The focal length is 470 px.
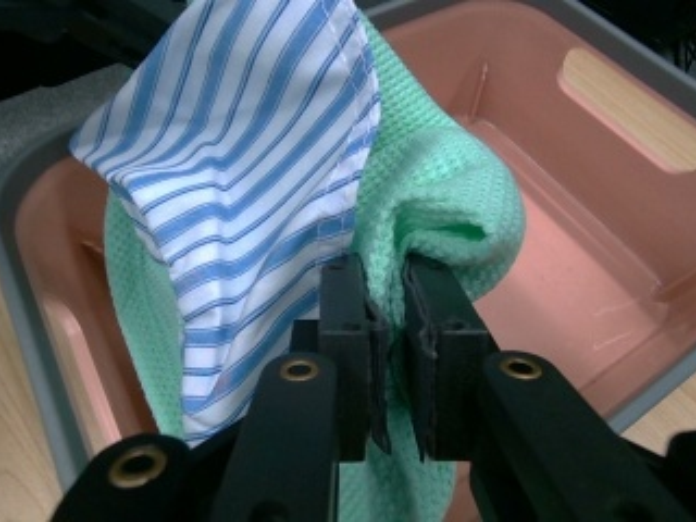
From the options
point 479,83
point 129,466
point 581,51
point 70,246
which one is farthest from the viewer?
point 479,83

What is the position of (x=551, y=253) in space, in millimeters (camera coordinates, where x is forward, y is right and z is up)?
(257, 110, 4)

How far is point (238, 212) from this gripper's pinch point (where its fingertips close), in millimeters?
41

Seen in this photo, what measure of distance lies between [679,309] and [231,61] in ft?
0.77

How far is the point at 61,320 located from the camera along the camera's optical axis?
0.578 ft

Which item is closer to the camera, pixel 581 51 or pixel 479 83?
pixel 581 51

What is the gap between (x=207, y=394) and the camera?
0.323 feet

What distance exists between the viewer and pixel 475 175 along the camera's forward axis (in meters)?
0.10

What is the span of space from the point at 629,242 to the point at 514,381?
0.23 metres

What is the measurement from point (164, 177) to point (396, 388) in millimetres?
80

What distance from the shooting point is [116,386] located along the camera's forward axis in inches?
7.24

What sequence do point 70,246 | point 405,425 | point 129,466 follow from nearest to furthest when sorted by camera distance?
1. point 129,466
2. point 405,425
3. point 70,246

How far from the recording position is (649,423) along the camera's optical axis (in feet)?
0.71

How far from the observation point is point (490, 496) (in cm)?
6.8

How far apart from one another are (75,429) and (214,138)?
90mm

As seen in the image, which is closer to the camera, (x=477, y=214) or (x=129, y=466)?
(x=129, y=466)

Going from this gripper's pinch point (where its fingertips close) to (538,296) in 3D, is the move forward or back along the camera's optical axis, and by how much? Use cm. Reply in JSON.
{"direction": "forward", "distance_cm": 13.1}

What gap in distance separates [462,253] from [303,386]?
0.05 metres

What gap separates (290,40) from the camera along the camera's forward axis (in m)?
0.10

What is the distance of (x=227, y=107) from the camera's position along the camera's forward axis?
117 millimetres

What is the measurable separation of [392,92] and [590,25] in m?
0.17

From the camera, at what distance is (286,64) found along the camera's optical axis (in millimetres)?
102

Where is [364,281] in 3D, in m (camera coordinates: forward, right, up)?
(0.090, 0.003, -0.004)

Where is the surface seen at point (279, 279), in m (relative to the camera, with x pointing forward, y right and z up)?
(0.104, -0.015, -0.004)

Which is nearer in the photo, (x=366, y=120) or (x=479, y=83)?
(x=366, y=120)

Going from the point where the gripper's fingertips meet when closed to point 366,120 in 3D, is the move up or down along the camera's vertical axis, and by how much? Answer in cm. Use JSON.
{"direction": "up", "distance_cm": 3.5}

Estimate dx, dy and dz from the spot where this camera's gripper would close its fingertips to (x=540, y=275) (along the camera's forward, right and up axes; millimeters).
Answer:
(138, 94, -1)
